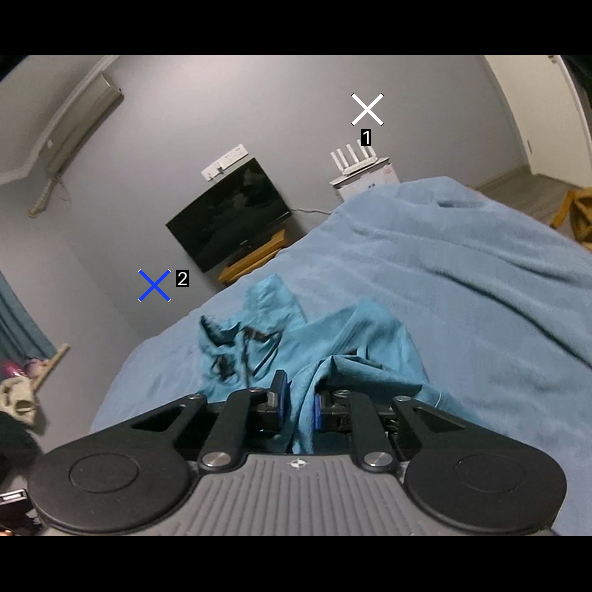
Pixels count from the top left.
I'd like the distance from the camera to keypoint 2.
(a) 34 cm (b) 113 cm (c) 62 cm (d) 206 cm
(d) 206 cm

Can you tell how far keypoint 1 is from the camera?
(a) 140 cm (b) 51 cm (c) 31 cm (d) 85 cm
(a) 140 cm

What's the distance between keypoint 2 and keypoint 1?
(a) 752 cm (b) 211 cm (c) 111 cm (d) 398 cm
(b) 211 cm

